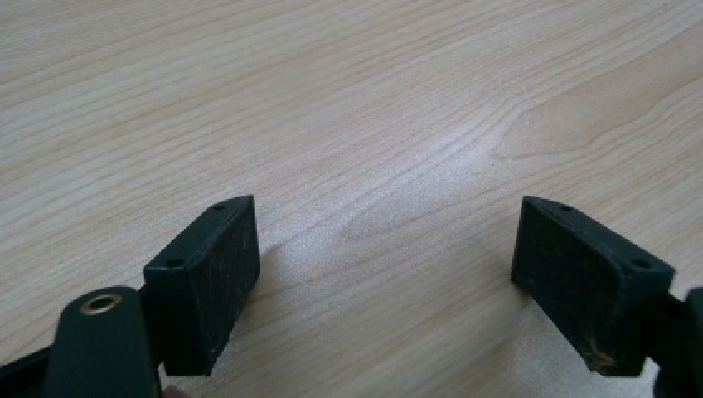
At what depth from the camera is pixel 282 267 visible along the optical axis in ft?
0.35

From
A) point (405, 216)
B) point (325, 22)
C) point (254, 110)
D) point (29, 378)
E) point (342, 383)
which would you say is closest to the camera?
point (29, 378)

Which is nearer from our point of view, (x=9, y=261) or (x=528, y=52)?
(x=9, y=261)

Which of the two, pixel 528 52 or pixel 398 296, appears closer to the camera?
pixel 398 296

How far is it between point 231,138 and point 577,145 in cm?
12.3

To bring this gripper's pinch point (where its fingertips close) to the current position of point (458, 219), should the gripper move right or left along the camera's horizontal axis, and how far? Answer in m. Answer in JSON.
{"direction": "right", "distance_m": 0.024}

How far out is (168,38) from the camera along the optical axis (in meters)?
0.15

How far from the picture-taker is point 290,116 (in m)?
0.13

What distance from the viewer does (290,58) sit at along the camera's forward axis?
0.484 feet

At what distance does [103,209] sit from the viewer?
0.376 feet

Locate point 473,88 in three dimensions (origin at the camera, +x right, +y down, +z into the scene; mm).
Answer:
(47, -43, 139)

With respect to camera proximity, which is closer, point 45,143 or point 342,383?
point 342,383

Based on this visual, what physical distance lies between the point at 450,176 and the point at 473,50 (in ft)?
0.21

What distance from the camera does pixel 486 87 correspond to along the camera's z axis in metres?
0.14

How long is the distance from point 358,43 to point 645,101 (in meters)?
0.11

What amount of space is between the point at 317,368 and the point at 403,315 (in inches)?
1.06

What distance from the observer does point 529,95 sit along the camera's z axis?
0.14 meters

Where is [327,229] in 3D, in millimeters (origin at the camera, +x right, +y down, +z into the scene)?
(-8, 9, 112)

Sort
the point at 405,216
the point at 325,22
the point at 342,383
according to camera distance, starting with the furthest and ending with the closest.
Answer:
the point at 325,22
the point at 405,216
the point at 342,383

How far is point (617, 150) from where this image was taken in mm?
126

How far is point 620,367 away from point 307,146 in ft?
0.33

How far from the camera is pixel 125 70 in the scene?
0.14 metres

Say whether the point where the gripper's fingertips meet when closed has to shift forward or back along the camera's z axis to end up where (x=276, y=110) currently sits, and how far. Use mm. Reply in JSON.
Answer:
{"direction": "forward", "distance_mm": 21}

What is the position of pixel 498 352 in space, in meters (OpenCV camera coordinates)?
(0.039, 0.041, 0.095)

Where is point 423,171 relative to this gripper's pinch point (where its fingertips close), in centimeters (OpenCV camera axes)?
(1.5, -1.7, 0.8)

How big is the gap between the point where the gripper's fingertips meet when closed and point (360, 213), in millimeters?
7

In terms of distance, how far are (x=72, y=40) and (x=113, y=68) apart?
28 mm
